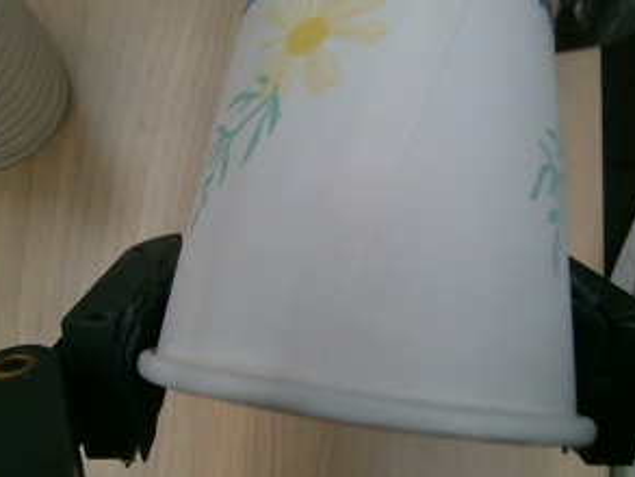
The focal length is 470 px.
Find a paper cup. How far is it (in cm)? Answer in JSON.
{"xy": [373, 217], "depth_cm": 6.3}
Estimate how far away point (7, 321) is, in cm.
18.1
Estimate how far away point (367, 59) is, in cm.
6.7
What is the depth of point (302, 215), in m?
0.07
